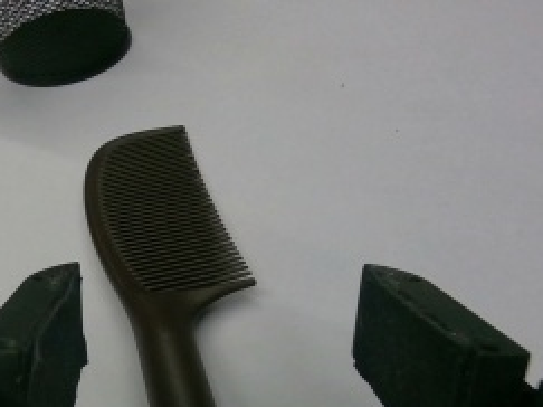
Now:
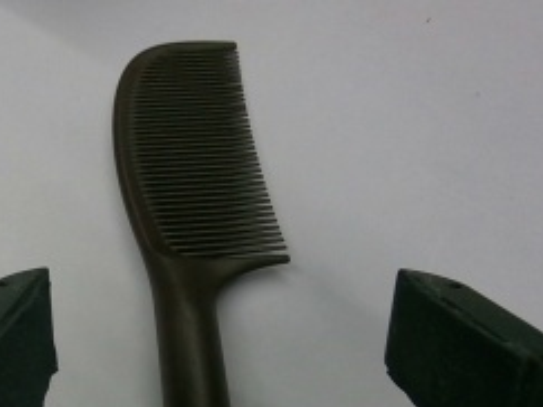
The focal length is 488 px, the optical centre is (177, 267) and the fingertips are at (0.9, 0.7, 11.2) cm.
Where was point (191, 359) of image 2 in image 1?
[172, 373]
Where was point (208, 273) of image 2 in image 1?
[183, 303]
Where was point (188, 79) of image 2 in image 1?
[146, 157]
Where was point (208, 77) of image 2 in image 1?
[164, 153]
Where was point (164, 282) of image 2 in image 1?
[142, 315]
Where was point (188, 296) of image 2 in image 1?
[165, 321]
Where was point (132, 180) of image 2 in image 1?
[106, 239]
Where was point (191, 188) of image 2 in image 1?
[158, 238]
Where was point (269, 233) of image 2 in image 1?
[234, 264]
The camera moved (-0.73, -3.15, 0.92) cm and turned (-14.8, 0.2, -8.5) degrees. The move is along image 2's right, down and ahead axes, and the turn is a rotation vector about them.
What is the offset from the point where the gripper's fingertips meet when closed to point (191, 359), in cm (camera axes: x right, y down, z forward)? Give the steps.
Match in image 1: (172, 373)
Lens distortion: small
With the camera's turn undone = (172, 373) rotated by (14.8, -0.2, 8.5) degrees = (164, 244)
Disparity in y = 244 - 359 = -115 px
Pixels from centre = 244 - 267 = -23 px
Depth = (focal length * move down - pixels from centre * move ahead) / disparity = (488 * (-3.15) - (-23) * 0.92) / (-115) = (-1537.2 - (-21.16)) / (-115) = -1516.04 / (-115) = 13.2 cm
Right of the camera = (x - centre x) * depth / focal length = (191 - 177) * 13.2 / 488 = 0.4 cm
Down from the camera = (y - centre y) * depth / focal length = (359 - 267) * 13.2 / 488 = 2.5 cm
Offset = (right, down, depth) - fingertips = (0.4, 2.5, 13.2) - (0.9, 0.7, 11.2) = (-0.5, 1.8, 2.0) cm
Between the fingers? no
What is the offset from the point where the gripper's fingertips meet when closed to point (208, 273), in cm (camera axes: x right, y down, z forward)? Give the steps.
Match in image 1: (183, 303)
Lens distortion: small
With the camera's turn undone = (183, 303) rotated by (14.8, -0.2, 8.5) degrees = (185, 177)
Disparity in y = 177 - 273 = -96 px
Pixels from centre = 177 - 267 = -90 px
Depth = (focal length * move down - pixels from centre * move ahead) / disparity = (488 * (-3.15) - (-90) * 0.92) / (-96) = (-1537.2 - (-82.8)) / (-96) = -1454.4 / (-96) = 15.2 cm
Right of the camera = (x - centre x) * depth / focal length = (208 - 177) * 15.2 / 488 = 1.0 cm
Down from the camera = (y - centre y) * depth / focal length = (273 - 267) * 15.2 / 488 = 0.2 cm
Offset = (right, down, depth) - fingertips = (1.0, 0.2, 15.2) - (0.9, 0.7, 11.2) = (0.1, -0.5, 4.0) cm
Between the fingers? no
